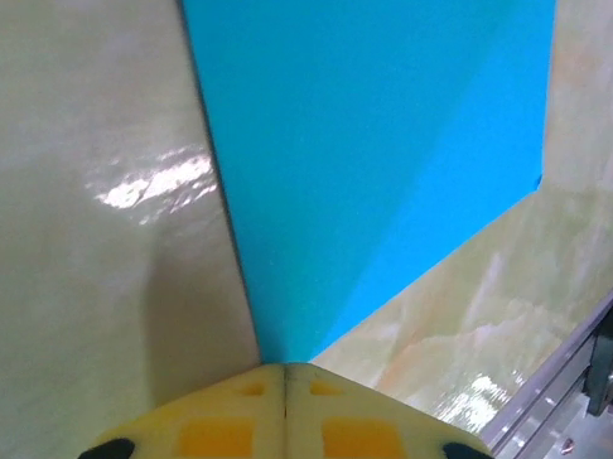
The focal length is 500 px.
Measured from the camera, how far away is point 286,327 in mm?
91

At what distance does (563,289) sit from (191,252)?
181mm

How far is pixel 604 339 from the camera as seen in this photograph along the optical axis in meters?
0.27

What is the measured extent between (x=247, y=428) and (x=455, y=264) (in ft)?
0.25

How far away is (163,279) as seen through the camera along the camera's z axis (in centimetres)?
6.9

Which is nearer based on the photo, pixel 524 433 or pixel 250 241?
pixel 250 241

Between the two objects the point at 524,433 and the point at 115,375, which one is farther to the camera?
the point at 524,433

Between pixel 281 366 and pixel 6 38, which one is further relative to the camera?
pixel 281 366

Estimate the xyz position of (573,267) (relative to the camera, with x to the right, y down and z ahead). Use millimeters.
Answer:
(107, 15, 205)

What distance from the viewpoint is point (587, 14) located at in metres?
0.14

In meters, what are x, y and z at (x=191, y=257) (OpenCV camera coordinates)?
(-0.017, 0.004, 0.071)

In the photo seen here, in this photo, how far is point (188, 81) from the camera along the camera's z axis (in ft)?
0.20

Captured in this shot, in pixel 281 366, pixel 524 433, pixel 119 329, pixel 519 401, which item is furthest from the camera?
pixel 524 433

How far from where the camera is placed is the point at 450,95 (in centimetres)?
10.2

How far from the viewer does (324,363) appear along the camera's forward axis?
4.07 inches

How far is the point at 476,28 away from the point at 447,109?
17 millimetres

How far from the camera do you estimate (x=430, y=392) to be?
0.480 ft

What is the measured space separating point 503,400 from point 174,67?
188mm

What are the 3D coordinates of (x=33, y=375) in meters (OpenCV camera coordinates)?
(-0.034, 0.018, 0.060)

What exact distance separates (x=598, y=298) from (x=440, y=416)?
142 mm

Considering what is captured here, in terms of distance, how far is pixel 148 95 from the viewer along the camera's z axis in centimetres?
5.8

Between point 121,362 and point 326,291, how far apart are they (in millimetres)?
40

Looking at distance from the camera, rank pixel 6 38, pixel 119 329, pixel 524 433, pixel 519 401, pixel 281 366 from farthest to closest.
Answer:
1. pixel 524 433
2. pixel 519 401
3. pixel 281 366
4. pixel 119 329
5. pixel 6 38
